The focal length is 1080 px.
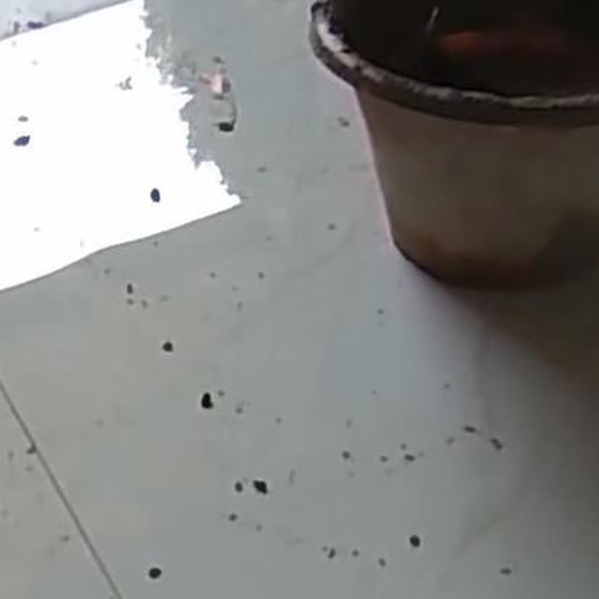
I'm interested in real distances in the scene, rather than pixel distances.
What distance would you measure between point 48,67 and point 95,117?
0.351 feet

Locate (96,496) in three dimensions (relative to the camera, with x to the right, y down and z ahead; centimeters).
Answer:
(-11.4, 11.1, 60.2)

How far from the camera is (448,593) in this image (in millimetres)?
548

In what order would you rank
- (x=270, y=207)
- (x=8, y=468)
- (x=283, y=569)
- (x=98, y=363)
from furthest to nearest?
(x=270, y=207) > (x=98, y=363) > (x=8, y=468) > (x=283, y=569)

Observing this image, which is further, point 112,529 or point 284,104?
point 284,104

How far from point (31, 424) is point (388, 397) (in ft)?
0.712

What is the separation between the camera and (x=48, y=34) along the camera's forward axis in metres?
1.050

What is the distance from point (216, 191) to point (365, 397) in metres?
0.273

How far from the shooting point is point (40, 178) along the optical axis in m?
0.873

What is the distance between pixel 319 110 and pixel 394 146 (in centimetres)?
28.0

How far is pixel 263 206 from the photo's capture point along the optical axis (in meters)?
0.836

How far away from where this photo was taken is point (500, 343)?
70.0 centimetres

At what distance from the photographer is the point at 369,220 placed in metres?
0.825

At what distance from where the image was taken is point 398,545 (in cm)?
56.9

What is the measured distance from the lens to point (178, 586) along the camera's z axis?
553mm

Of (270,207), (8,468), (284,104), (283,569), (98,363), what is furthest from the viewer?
(284,104)

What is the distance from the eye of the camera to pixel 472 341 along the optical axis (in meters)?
0.701

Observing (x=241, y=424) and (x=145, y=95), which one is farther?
(x=145, y=95)

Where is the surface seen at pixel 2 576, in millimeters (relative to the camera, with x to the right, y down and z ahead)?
(-158, 147, 563)

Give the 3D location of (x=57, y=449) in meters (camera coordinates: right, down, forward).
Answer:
(-0.142, 0.088, 0.628)

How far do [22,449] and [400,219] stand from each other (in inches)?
11.42

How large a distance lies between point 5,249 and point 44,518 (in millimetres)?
271

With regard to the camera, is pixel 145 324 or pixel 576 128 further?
pixel 145 324
